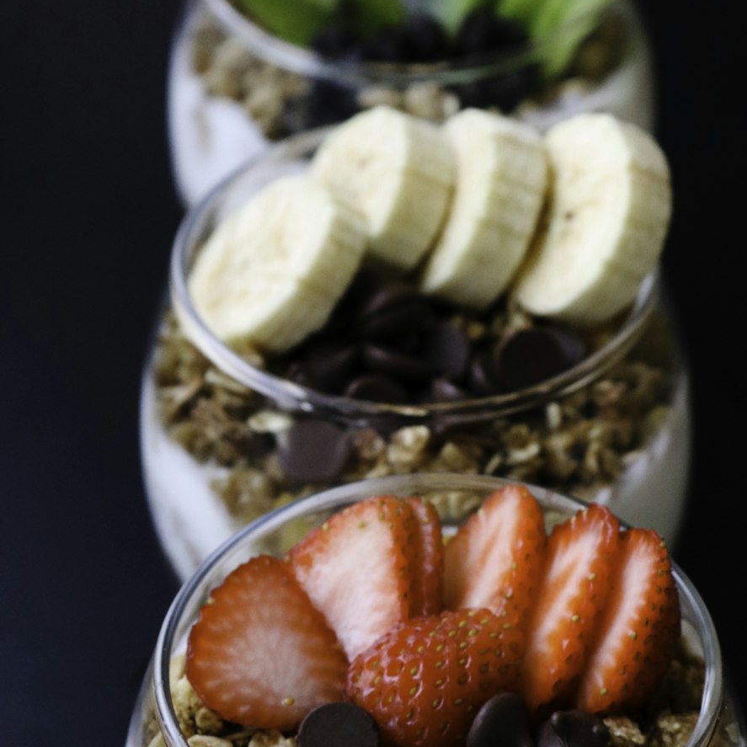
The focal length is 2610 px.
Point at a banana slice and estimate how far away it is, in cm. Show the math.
Pixel: (596, 221)
Opposite edges: (568, 319), (624, 122)
Apparent size = √((624 − 568)² + (319 − 122)²) = 205 px
Real size ≈ 3.1 cm
Distance = focal length × real size / apparent size = 2610 × 3.1 / 205 = 39.5 cm
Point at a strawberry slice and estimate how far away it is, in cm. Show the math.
Pixel: (568, 606)
Opposite edges: (538, 707), (596, 505)
Apparent size = √((596 − 538)² + (707 − 505)²) = 210 px
Real size ≈ 2.7 cm
Distance = focal length × real size / apparent size = 2610 × 2.7 / 210 = 33.6 cm
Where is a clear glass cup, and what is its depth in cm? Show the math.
Pixel: (488, 434)
Opposite edges: (144, 400), (690, 427)
Apparent size = √((690 − 144)² + (427 − 400)²) = 547 px
Real size ≈ 8.1 cm
Distance = focal length × real size / apparent size = 2610 × 8.1 / 547 = 38.6 cm
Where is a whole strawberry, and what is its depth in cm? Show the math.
Pixel: (434, 680)
Opposite edges: (376, 720), (514, 625)
Apparent size = √((514 − 376)² + (720 − 625)²) = 168 px
Real size ≈ 2.1 cm
Distance = focal length × real size / apparent size = 2610 × 2.1 / 168 = 32.6 cm
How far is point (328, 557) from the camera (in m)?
0.34
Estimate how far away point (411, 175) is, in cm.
40.9
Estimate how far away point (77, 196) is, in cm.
54.7
